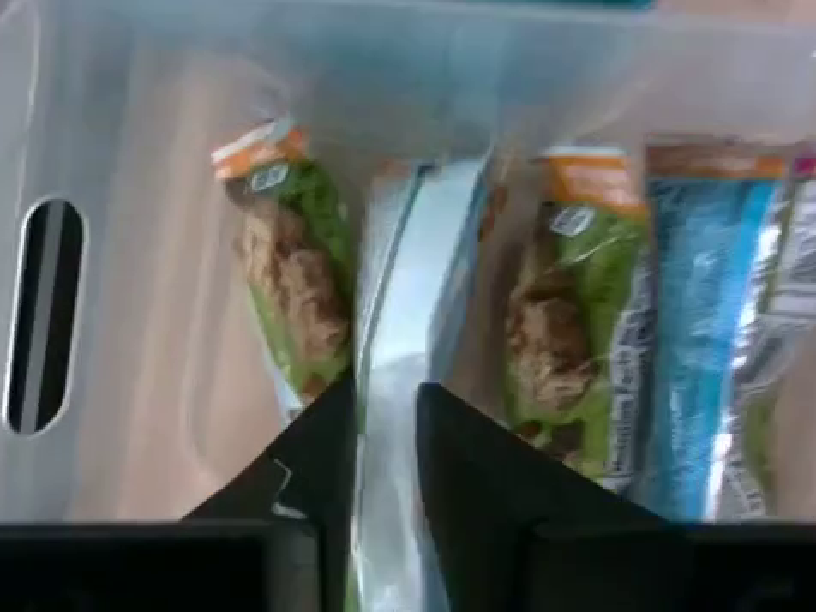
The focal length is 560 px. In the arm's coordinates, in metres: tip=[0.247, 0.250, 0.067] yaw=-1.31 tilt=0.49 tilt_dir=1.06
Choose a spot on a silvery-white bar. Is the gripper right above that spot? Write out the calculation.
Silvery-white bar: at (402, 304)
Going straight down, the gripper lands at: (385, 405)
Error right in the image ≈ 0.002 m
Error up in the image ≈ 0.020 m
Image right, in the arm's axes = (cos(yaw), sin(yaw)) = (cos(-1.31), sin(-1.31)) = (0.258, -0.966)
Image up, in the arm's axes = (-sin(yaw), cos(yaw)) = (0.966, 0.258)
Move = error right × image right + error up × image up = 0.002 × (0.258, -0.966) + 0.020 × (0.966, 0.258) = (0.020, 0.003) m
New position = tip + move = (0.247, 0.250) + (0.020, 0.003) = (0.267, 0.253) m
Distance to move = √(0.020² + 0.003²) = 0.02022 m
Lined up (within 0.02 m)? 0.02022 ≥ 0.02, so no
